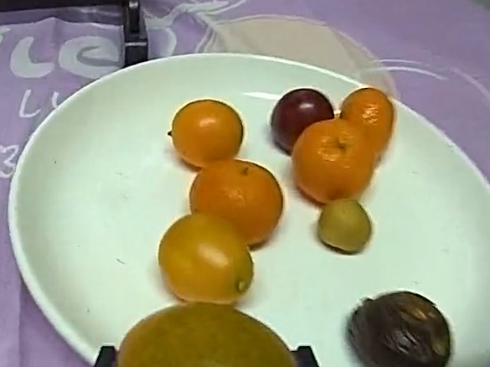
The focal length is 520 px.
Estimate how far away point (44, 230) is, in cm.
22.3
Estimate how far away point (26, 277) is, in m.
0.189
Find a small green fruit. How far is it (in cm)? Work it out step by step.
Position in the image: (343, 225)
Endpoints: (344, 199), (344, 253)
Size in pixels = 253 − 199 = 54 px
Physical size ≈ 2.7 cm
Depth = focal length × physical size / size in pixels = 520 × 2.7 / 54 = 26.0 cm
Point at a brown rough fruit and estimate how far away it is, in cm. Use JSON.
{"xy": [400, 337], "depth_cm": 19.0}
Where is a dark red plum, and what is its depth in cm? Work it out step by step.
Position in the image: (300, 114)
Endpoints: (273, 136), (323, 93)
Size in pixels = √((323 − 273)² + (136 − 93)²) = 66 px
Physical size ≈ 3.9 cm
Depth = focal length × physical size / size in pixels = 520 × 3.9 / 66 = 30.7 cm
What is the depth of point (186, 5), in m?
0.431
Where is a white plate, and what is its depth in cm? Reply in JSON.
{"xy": [79, 215], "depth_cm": 24.7}
